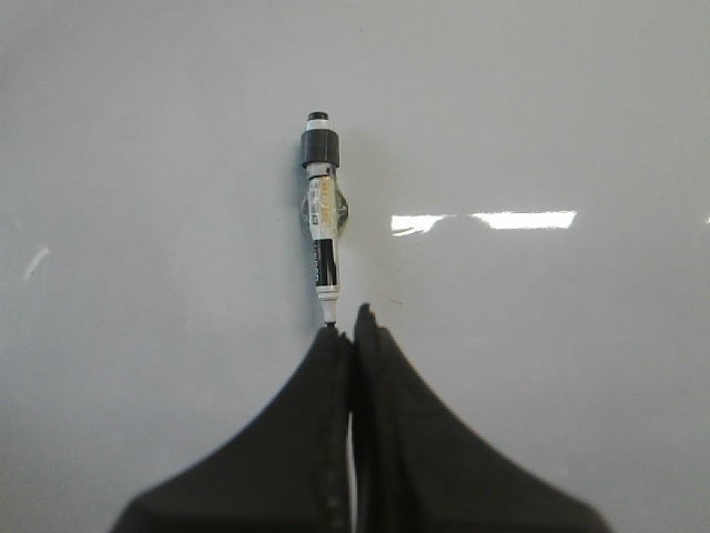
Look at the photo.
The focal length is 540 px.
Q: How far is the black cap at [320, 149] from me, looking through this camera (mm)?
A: Estimated at 336 mm.
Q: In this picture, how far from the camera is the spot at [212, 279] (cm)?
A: Approximately 36.3 cm.
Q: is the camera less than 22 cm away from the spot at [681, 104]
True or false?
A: False
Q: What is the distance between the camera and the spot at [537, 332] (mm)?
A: Roughly 359 mm from the viewpoint.
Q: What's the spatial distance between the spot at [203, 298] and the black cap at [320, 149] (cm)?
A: roughly 12.6 cm
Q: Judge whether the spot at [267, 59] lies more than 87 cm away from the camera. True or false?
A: False
